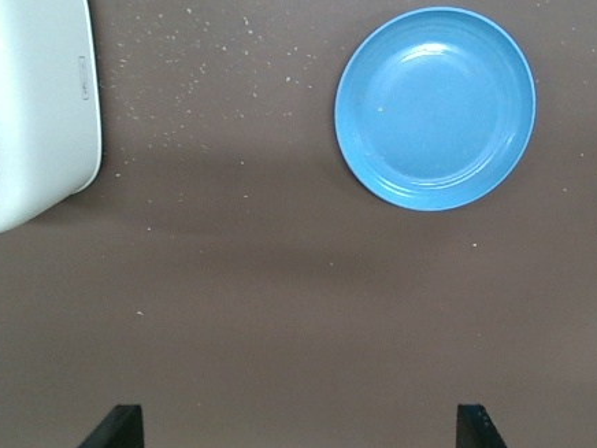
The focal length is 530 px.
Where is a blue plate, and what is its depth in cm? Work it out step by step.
Position in the image: (436, 92)
Edge pixels: (362, 181), (507, 36)
Size in pixels = sqrt((507 - 362)^2 + (181 - 36)^2) = 205 px
Actual size: about 19.6 cm
Distance from the camera = focal length * actual size / size in pixels = 530 * 19.6 / 205 = 50.7 cm
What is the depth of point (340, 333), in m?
0.62
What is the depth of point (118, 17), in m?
0.49
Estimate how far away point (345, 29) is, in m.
0.51
